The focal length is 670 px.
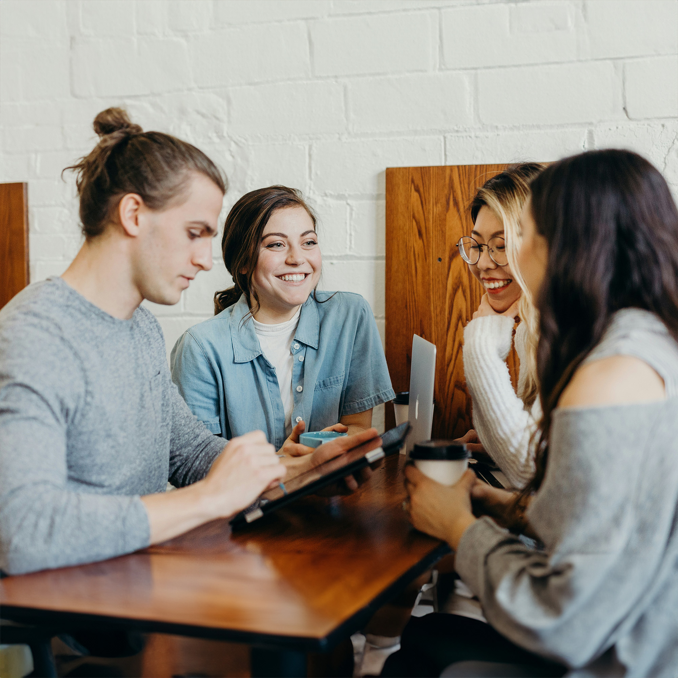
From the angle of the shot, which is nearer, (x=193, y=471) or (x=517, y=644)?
(x=517, y=644)

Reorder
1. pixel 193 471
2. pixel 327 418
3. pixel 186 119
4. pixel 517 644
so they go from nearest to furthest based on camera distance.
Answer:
pixel 517 644
pixel 193 471
pixel 327 418
pixel 186 119

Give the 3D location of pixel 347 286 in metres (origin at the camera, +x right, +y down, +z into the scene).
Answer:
(0.03, -0.17, 2.14)

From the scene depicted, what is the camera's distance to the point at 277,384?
1827 millimetres

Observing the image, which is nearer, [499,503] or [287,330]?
[499,503]

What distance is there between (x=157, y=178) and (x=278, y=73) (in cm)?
123

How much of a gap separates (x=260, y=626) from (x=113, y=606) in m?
0.17

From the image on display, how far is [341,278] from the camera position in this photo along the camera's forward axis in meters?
2.13

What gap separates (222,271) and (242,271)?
349mm

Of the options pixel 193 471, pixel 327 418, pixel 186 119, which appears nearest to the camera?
pixel 193 471

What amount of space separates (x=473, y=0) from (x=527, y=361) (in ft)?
3.71

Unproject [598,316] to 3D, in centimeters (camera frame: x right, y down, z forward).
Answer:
(32, -3, 84)

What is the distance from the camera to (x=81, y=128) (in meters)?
2.32

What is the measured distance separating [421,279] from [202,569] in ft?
4.56

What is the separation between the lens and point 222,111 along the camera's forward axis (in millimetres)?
2188

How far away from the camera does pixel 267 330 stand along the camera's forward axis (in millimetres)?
1869

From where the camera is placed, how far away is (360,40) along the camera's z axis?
2059 mm

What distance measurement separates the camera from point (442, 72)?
2006 mm

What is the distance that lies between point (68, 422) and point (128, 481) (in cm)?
18

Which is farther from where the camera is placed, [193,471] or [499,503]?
[193,471]

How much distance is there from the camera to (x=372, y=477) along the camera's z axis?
1.38 metres

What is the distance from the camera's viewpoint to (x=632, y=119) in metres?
1.91

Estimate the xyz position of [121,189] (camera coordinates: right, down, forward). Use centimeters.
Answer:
(-34, -23, 105)
